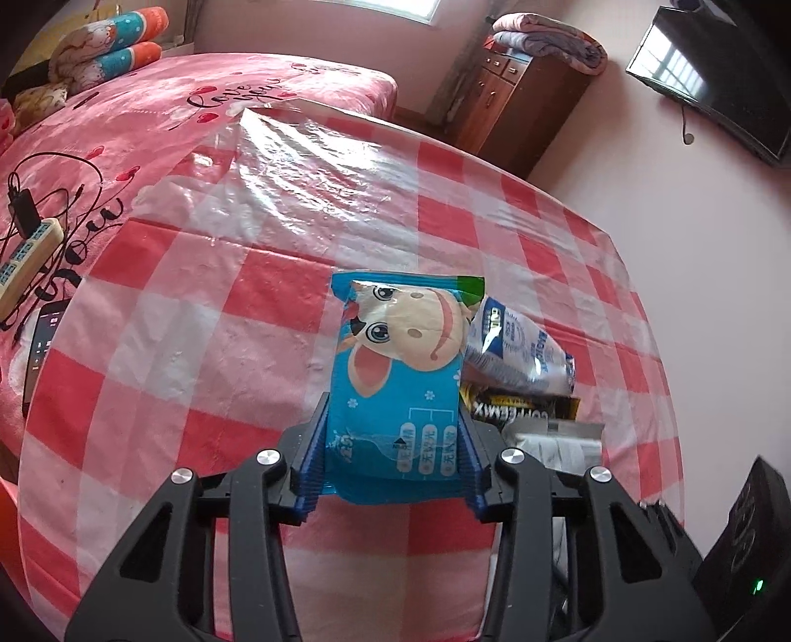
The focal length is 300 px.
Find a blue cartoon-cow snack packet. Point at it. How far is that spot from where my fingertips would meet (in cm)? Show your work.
Where the fingertips would meet: at (390, 401), depth ≈ 13.1 cm
Blue cartoon-cow snack packet: at (402, 341), depth ≈ 11.3 cm
Ahead = object depth - fingertip depth = 11.3 - 13.1 = -1.8 cm
Right of the fingertips ≈ 0.4 cm
Down from the fingertips ≈ -2.8 cm
Distance = √(ahead² + right² + down²) = √((-1.8)² + 0.4² + (-2.8)²) = 3.4 cm
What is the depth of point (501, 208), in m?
0.307
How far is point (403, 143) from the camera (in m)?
0.309
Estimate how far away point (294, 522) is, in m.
0.062
